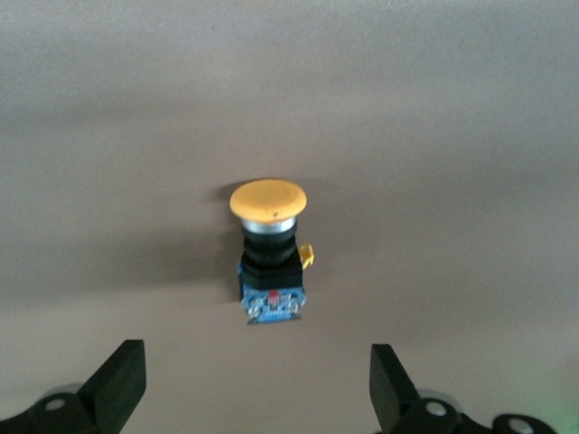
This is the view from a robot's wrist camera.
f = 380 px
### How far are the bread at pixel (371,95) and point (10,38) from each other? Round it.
no bread visible

### Locate the button with one point.
(270,246)

